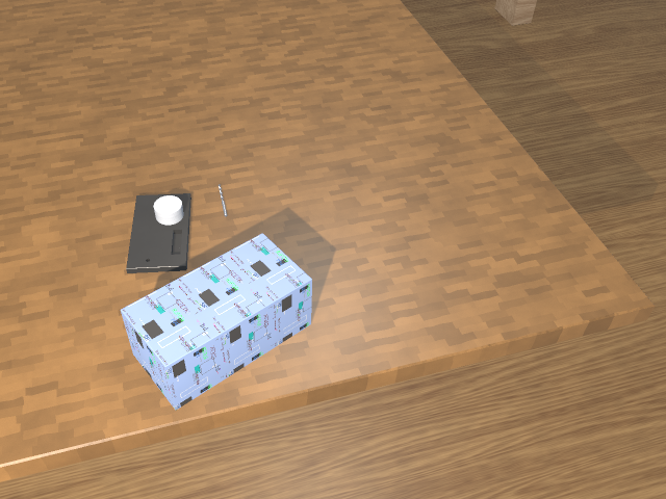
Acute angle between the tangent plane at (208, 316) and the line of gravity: 90 deg
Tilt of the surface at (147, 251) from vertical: 90 deg
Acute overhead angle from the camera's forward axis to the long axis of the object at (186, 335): 47 deg
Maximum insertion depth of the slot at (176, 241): 0.3 inches
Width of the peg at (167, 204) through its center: 1.4 inches
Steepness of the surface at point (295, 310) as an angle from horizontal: 90 deg
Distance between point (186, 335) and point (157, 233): 9.0 inches
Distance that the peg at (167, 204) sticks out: 0.7 inches
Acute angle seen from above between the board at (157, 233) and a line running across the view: 84 deg
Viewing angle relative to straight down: 44 deg
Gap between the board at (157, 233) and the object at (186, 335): 2.7 inches
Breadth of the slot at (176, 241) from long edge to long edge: 0.4 inches
